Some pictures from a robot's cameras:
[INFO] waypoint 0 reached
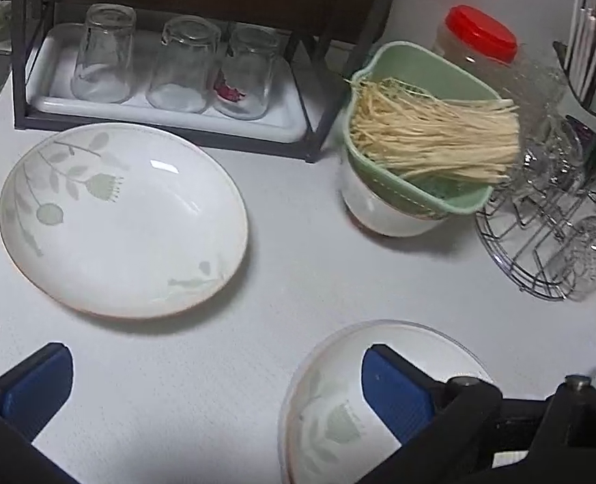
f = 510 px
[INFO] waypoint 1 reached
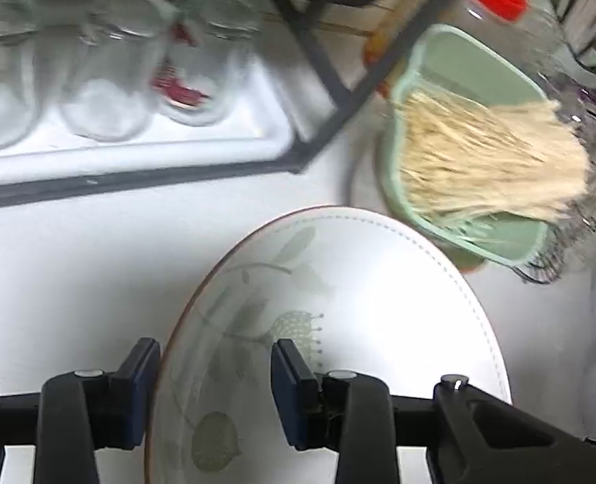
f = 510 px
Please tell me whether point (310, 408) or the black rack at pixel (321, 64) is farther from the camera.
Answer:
The black rack at pixel (321, 64)
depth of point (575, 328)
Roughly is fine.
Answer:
50 centimeters
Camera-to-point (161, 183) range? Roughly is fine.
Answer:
32 centimeters
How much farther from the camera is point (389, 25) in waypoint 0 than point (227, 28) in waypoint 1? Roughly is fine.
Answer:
28 centimeters
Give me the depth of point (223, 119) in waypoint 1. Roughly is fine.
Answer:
36 centimeters
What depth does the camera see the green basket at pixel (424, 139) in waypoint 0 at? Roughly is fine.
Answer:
41 centimeters
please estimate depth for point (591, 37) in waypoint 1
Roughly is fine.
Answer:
46 centimeters
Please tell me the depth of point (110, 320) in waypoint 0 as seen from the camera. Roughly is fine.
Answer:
33 centimeters
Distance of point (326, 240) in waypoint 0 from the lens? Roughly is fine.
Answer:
46 centimeters
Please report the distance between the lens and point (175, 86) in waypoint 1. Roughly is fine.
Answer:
32 centimeters
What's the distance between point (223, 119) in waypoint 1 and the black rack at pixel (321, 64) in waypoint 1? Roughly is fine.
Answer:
8 centimeters
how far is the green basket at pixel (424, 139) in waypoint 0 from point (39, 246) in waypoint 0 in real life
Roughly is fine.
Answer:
31 centimeters
